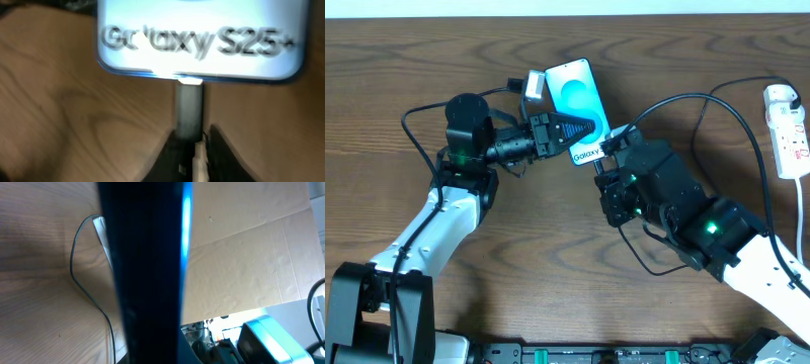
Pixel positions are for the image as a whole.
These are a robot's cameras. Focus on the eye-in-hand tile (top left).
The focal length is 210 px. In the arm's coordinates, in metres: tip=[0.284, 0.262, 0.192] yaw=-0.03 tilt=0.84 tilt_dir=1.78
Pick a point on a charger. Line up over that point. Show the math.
Charger: at (190, 106)
Where the gripper would land: (228, 150)
Gap right in the image ≈ 0.006 m, after correcting for the viewing angle (in raw pixels, the point is left of the landing spot)
Gap up in the image ≈ 0.014 m
Image right, in the arm's axes = (cos(yaw), sin(yaw)) = (cos(-0.03), sin(-0.03)) = (1.000, -0.030)
Image up, in the arm's axes = (-sin(yaw), cos(yaw)) = (0.030, 1.000)
Move = gap right × image right + gap up × image up = 0.006 × (1.000, -0.030) + 0.014 × (0.030, 1.000) = (0.006, 0.014) m
Target = tip + move = (0.284, 0.262) + (0.006, 0.014) = (0.290, 0.276) m
Length of the move = √(0.006² + 0.014²) = 0.015 m
Lined up before moving (within 0.02 m)? 0.015 < 0.02, so yes
